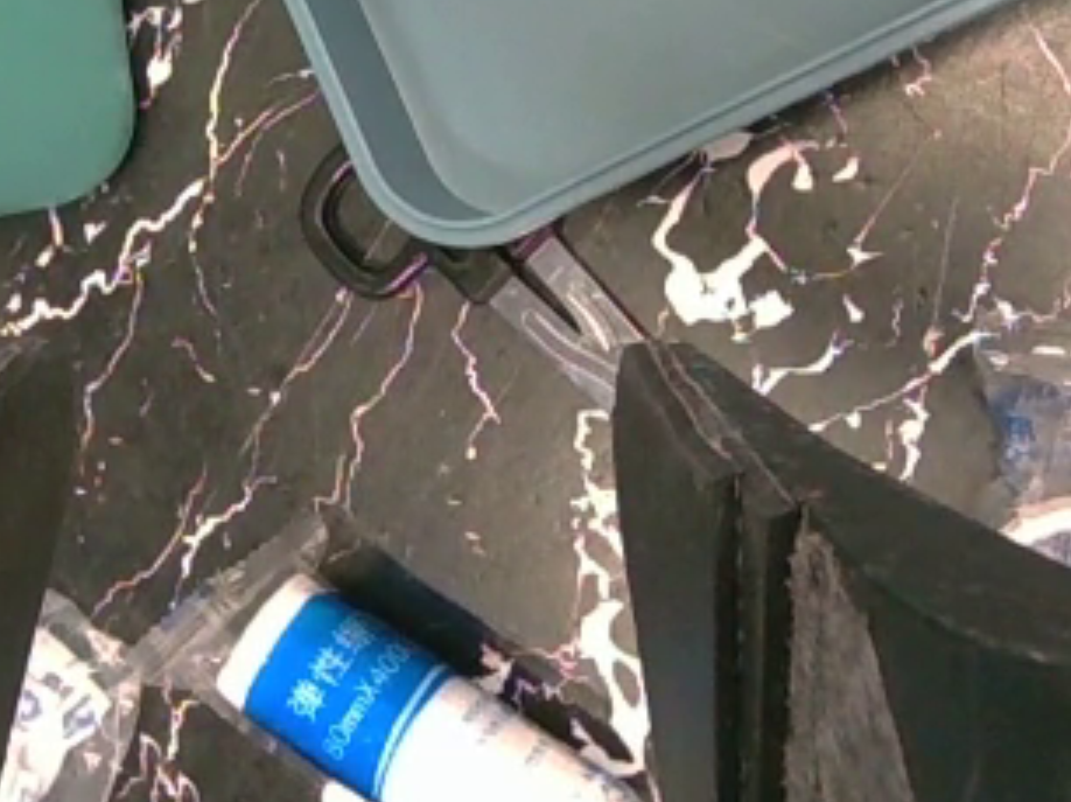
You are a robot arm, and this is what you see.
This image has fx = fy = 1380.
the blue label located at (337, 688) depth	27.1 cm
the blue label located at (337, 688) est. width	3.1 cm
